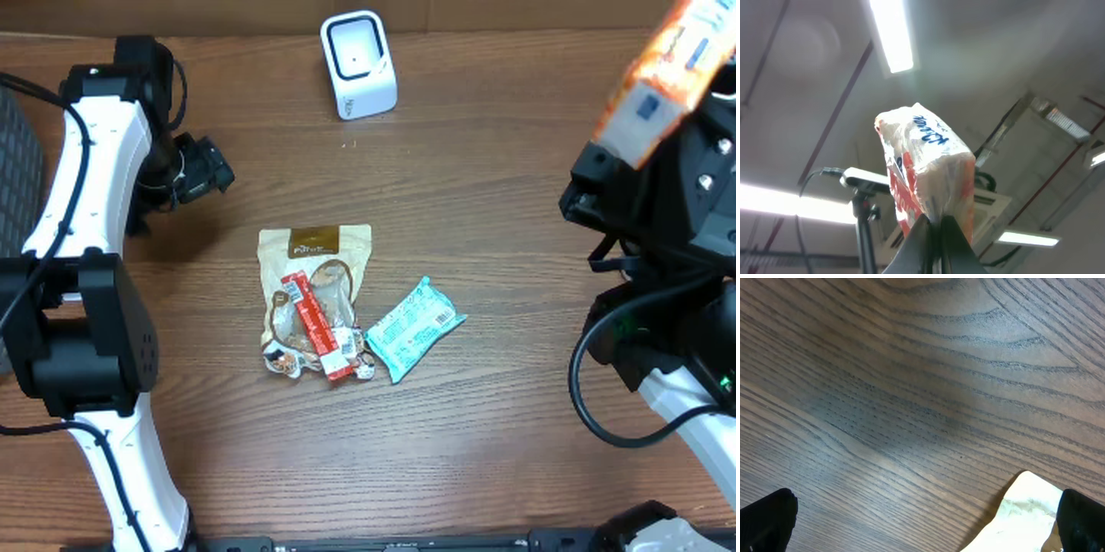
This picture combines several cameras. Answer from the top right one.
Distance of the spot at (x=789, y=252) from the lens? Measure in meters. around 2.46 m
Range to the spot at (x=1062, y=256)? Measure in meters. around 3.59 m
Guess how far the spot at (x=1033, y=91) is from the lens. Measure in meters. around 2.60 m
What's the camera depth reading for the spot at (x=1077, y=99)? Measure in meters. around 2.86 m
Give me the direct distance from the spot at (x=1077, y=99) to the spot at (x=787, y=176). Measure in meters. around 3.16 m
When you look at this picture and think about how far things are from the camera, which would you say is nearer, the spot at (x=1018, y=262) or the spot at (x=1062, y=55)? the spot at (x=1062, y=55)
